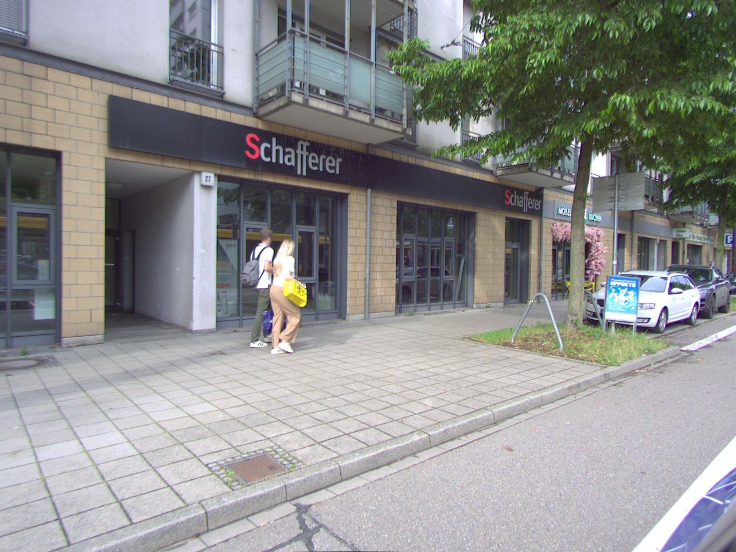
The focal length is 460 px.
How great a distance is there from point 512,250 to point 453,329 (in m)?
9.29

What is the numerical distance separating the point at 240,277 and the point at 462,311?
791 cm

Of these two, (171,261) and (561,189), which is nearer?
(171,261)

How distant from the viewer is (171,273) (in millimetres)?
9373

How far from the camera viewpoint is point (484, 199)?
47.3 ft

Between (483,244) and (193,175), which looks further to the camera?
(483,244)

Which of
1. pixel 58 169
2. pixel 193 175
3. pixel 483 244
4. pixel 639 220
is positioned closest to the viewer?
pixel 58 169

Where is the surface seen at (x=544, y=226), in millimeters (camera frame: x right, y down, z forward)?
(6507, -1780, 17126)

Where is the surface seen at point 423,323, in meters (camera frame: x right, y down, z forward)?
(1.29, 1.06, 10.67)

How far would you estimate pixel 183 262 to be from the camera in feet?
28.9

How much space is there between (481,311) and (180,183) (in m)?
8.85

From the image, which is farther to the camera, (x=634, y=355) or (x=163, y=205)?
(x=163, y=205)

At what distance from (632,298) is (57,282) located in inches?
423

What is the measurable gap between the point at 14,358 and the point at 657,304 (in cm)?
1298

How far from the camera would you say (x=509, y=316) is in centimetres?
1262

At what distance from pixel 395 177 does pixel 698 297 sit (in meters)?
9.15

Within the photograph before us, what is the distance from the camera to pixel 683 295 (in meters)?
12.2

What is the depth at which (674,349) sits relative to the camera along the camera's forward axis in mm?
8710

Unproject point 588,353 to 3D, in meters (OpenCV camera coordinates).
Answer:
(3.64, 1.24, 7.71)

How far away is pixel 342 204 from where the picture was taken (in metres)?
11.2

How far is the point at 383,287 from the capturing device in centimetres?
1175

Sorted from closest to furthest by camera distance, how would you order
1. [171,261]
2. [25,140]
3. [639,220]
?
[25,140], [171,261], [639,220]

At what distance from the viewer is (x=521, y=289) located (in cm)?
1712
